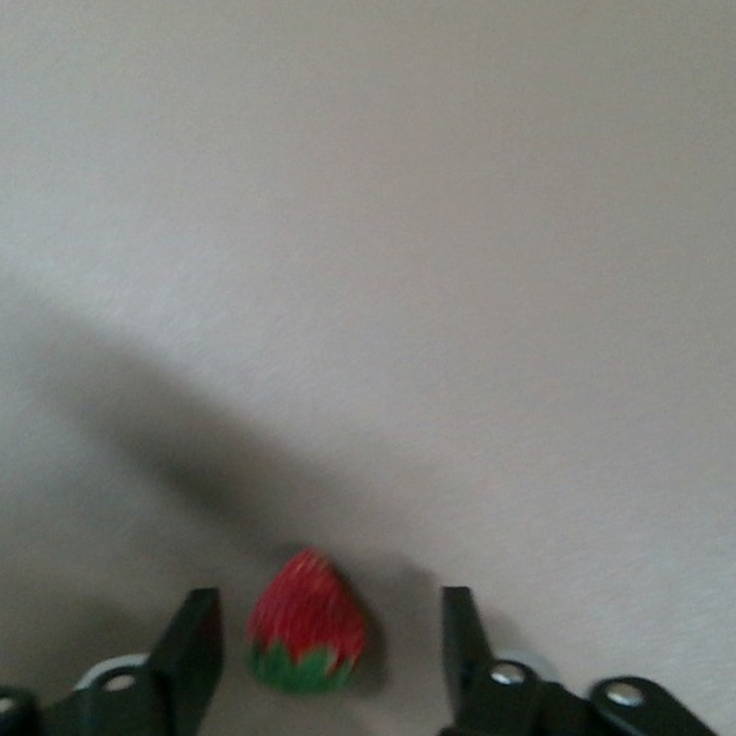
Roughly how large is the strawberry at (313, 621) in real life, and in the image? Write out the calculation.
Physical size ~ 3.2 cm
Endpoints: (275, 686), (339, 577)
Size in pixels = sqrt((339 - 275)**2 + (686 - 577)**2) = 126 px
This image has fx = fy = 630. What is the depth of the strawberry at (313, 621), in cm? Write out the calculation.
Depth = focal length * physical size / size in pixels = 630 * 3.2 / 126 = 16.0 cm
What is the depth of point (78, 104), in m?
0.24
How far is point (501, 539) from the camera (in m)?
0.18
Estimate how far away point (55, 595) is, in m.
0.19
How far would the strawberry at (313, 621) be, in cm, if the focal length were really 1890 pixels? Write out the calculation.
Depth = focal length * physical size / size in pixels = 1890 * 3.2 / 126 = 48.0 cm
